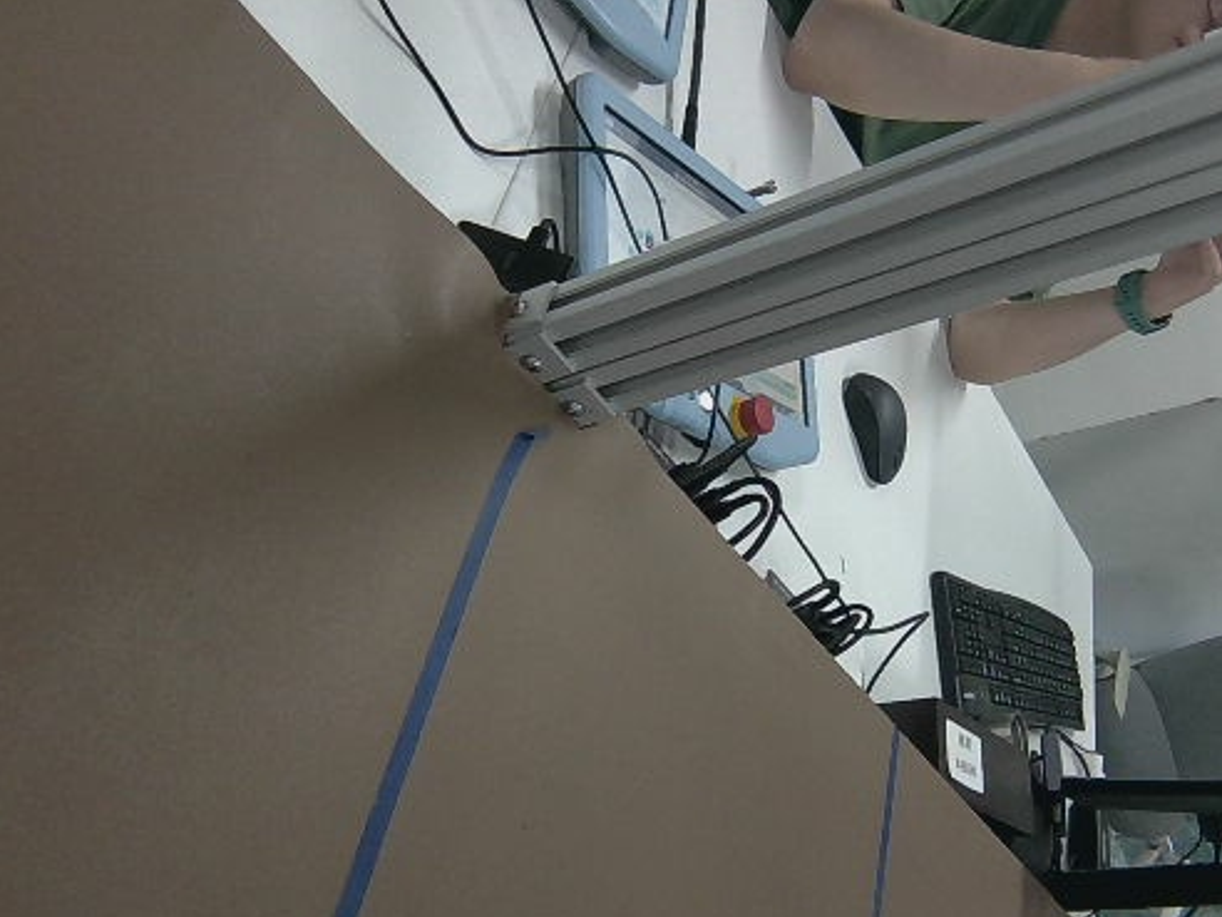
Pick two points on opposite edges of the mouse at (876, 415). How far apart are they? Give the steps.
Actual size ≈ 10.3 cm
Endpoints: (866, 373), (892, 477)
Size in the image = √((892 − 866)² + (477 − 373)²) = 107 px
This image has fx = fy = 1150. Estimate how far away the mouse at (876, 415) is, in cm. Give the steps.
Distance = focal length × actual size / size in the image = 1150 × 10.3 / 107 = 110.7 cm
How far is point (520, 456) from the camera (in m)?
0.52
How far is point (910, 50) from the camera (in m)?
1.06
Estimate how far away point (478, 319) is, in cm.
51.5
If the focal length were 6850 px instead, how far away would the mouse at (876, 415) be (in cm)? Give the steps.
Distance = focal length × actual size / size in the image = 6850 × 10.3 / 107 = 659.4 cm
